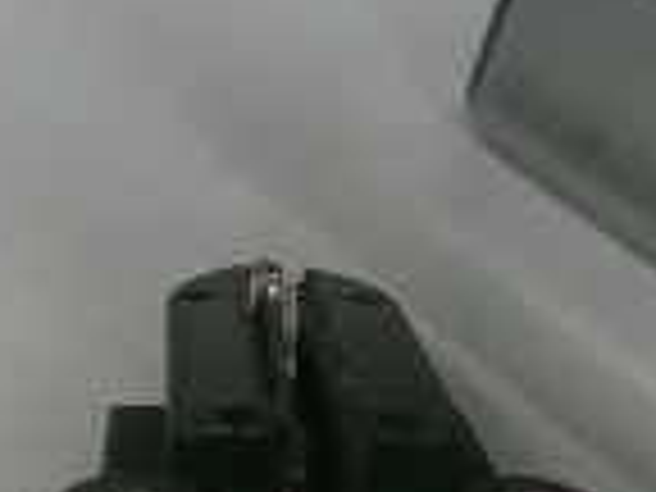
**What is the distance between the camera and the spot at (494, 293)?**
I'd estimate 130 millimeters.

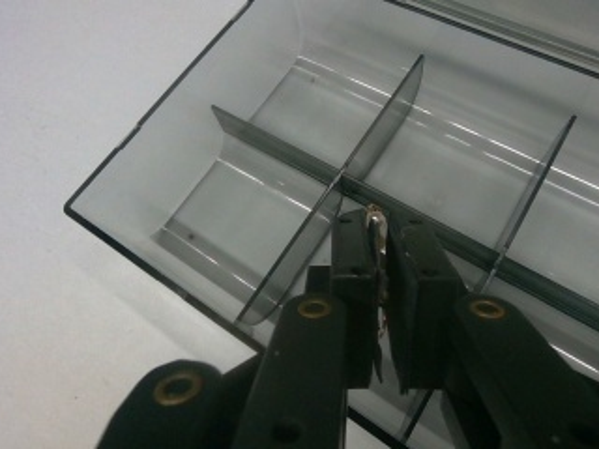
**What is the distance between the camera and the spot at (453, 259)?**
I'd estimate 148 millimeters.

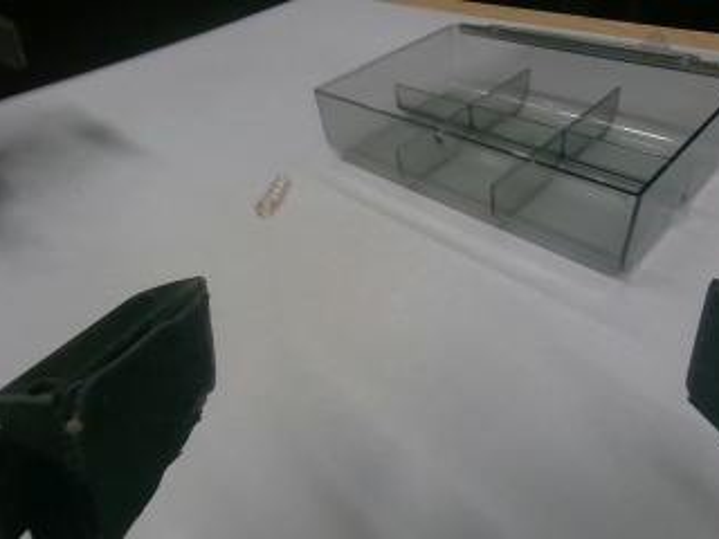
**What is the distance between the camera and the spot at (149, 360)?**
I'd estimate 70 millimeters.

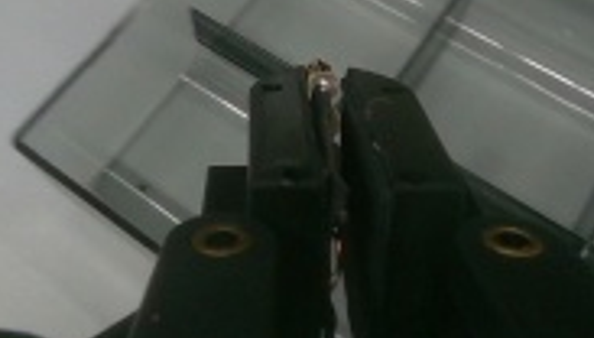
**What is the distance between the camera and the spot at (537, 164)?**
I'd estimate 204 millimeters.

